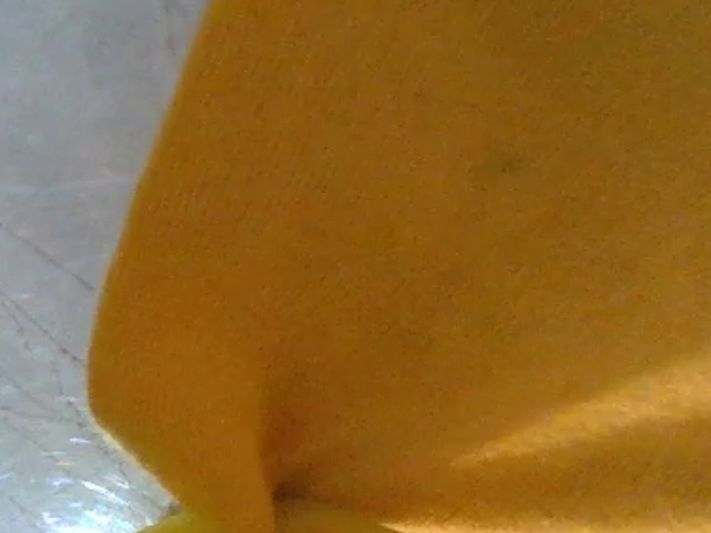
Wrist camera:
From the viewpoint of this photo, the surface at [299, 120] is 6 centimeters away.
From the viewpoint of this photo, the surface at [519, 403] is 8 centimeters away.
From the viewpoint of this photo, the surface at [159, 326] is 7 centimeters away.
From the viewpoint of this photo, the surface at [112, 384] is 8 centimeters away.
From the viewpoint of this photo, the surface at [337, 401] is 8 centimeters away.
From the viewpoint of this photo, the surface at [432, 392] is 8 centimeters away.
